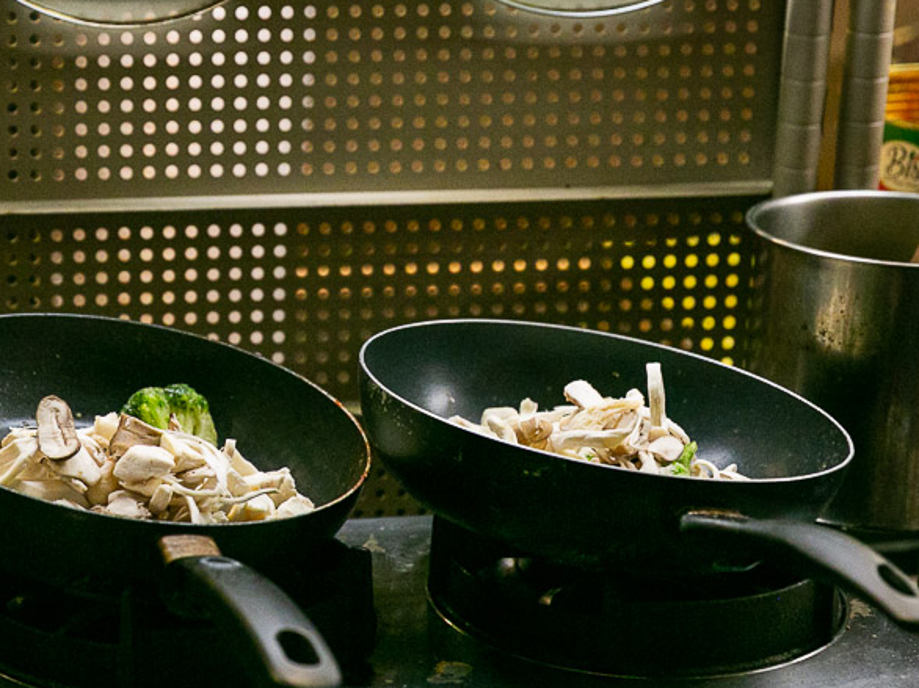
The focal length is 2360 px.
Query: Any idea how far the black pan handle @ (825, 560) is from the gas stove burner @ (141, 632)?
Result: approximately 0.37 metres
Query: nearer the camera? the black pan handle @ (825, 560) or the surface at (132, 185)
Result: the black pan handle @ (825, 560)
Query: How far from the camera would you say the stove burner grate @ (628, 613) is?
Result: approximately 1.35 metres
Query: Compute the depth of the black frying pan @ (606, 492) in camera coordinates.
Result: approximately 1.31 metres
Query: Depth reading at the broccoli floret?
Result: approximately 1.45 metres
Query: Report the depth value at the gas stove burner @ (141, 632).
Result: approximately 1.30 metres
Query: Estimate depth: the surface at (609, 511).
Result: approximately 1.31 metres
